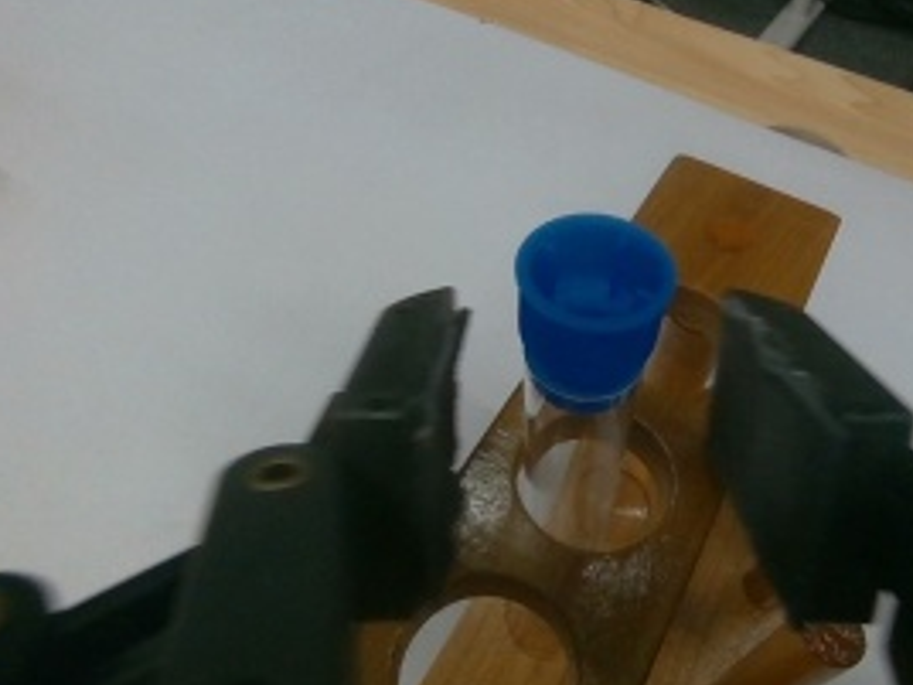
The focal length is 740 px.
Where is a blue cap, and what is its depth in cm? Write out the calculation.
Pixel: (591, 264)
Opposite edges: (549, 397), (616, 218)
Size in pixels = √((616 - 549)² + (397 - 218)²) = 191 px
True size ≈ 1.8 cm
Distance = focal length · true size / size in pixels = 740 · 1.8 / 191 = 7.0 cm
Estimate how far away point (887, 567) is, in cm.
7.1
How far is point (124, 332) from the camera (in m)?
0.221
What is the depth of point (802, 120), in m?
0.338
